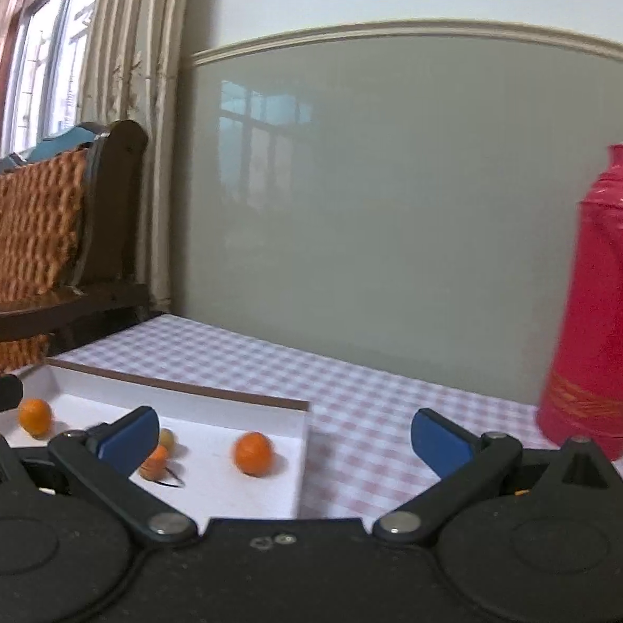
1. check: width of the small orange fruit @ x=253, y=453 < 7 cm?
Yep
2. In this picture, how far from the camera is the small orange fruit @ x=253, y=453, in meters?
0.325
